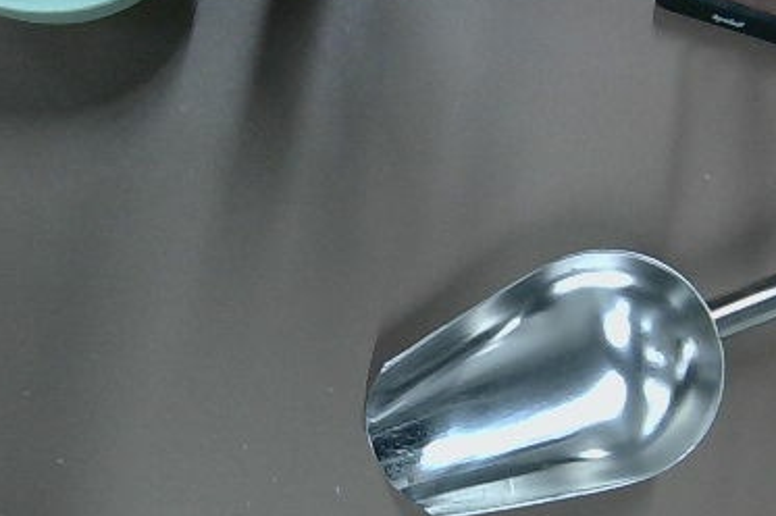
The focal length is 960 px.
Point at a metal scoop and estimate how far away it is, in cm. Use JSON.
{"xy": [571, 385], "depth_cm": 40.6}
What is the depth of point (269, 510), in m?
0.404
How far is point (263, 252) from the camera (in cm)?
41.1
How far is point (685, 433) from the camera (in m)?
0.399
